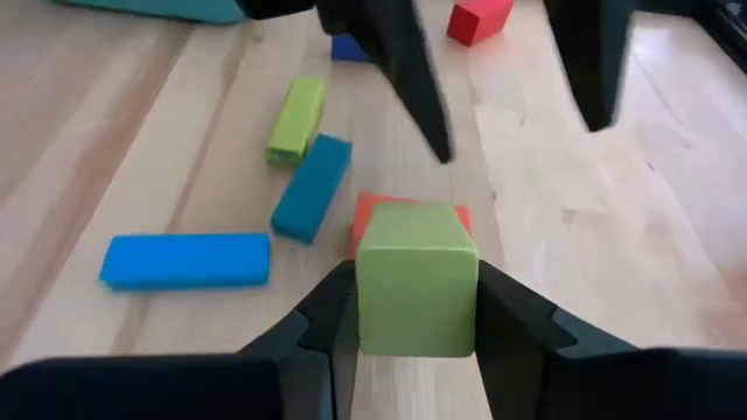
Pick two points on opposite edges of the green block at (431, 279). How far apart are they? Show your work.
Real size ≈ 2.9 cm
Edge pixels: (355, 277), (478, 281)
Size in the image = √((478 - 355)² + (281 - 277)²) = 123 px
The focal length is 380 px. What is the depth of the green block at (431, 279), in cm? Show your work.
Depth = focal length × real size / size in the image = 380 × 2.9 / 123 = 9.0 cm
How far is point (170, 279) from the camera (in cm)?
18.0
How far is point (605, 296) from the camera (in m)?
0.217
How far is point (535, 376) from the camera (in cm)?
6.5
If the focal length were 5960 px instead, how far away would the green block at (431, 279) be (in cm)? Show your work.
Depth = focal length × real size / size in the image = 5960 × 2.9 / 123 = 140.5 cm
